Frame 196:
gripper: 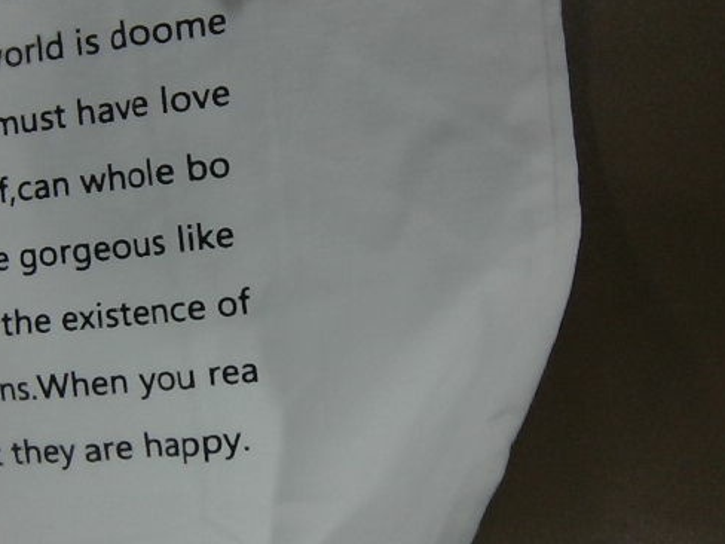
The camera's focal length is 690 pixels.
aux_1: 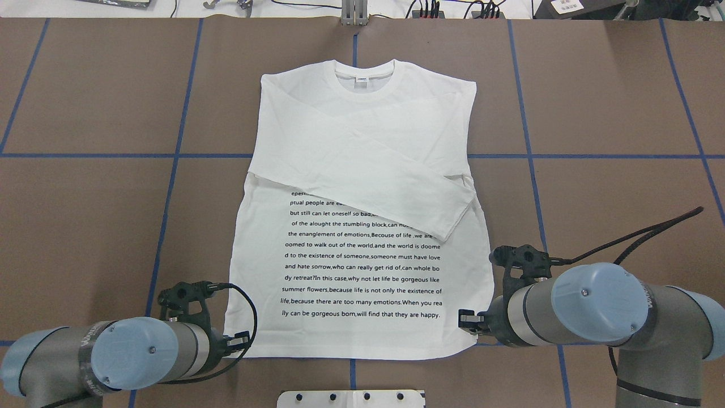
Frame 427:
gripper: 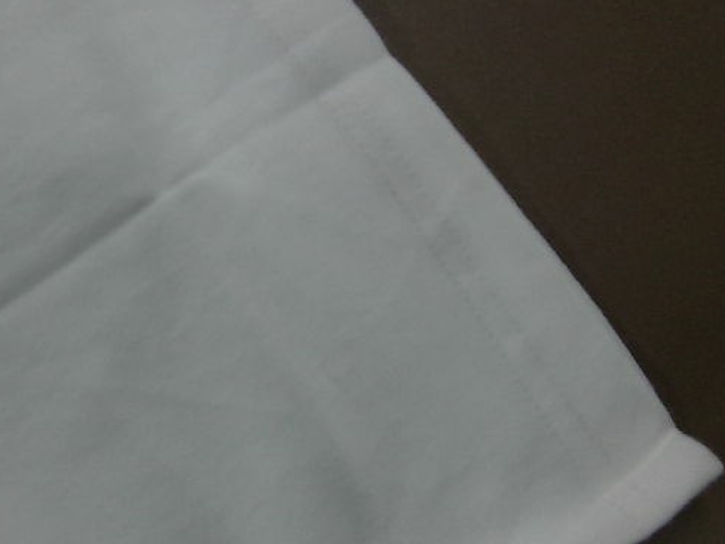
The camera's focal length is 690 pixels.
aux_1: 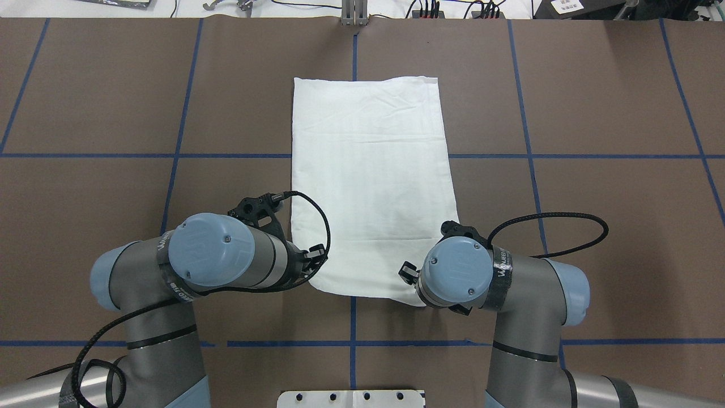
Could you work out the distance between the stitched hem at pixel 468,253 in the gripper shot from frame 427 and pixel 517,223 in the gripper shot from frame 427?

0.5 inches.

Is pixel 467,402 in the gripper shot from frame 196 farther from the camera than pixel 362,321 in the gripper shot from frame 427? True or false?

True.

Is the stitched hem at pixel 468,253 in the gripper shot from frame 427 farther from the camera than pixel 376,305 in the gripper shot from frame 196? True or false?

False.

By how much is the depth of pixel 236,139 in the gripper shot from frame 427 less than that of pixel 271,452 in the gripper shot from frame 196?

2.4 inches.

